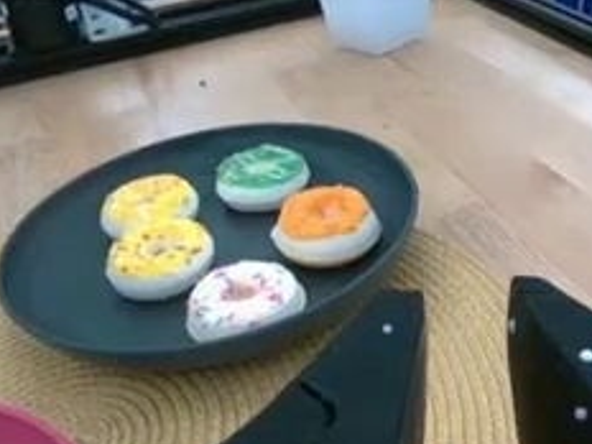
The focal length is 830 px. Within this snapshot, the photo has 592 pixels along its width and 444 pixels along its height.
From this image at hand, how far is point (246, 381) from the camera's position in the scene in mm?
330

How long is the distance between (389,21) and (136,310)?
336 mm

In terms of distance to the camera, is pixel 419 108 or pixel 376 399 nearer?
pixel 376 399

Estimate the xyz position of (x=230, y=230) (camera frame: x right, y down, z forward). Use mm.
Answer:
(-31, 4, 417)

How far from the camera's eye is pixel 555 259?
1.202ft

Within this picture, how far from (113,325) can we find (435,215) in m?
0.163

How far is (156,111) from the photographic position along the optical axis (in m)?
0.595

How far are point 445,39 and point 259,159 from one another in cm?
26.3

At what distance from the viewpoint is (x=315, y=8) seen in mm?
732

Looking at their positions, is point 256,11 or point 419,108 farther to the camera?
point 256,11

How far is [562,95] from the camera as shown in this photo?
0.517m

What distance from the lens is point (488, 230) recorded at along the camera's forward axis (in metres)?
0.396

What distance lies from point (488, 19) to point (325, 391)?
0.642 meters

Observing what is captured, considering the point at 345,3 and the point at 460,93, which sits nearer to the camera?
the point at 460,93

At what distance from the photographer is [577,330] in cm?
8.5

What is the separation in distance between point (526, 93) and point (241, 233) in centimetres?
23.2

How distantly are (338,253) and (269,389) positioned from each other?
0.072 m

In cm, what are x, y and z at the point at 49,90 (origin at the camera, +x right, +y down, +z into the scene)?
(-19.0, -10.4, 66.4)

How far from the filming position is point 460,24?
664 mm

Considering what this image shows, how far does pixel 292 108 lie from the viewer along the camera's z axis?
0.565 metres

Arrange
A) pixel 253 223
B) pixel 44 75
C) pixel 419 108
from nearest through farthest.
pixel 253 223
pixel 419 108
pixel 44 75

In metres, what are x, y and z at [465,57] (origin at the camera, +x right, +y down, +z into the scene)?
(0.127, -0.123, 0.600)

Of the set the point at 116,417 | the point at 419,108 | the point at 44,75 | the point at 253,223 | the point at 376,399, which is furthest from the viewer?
the point at 44,75
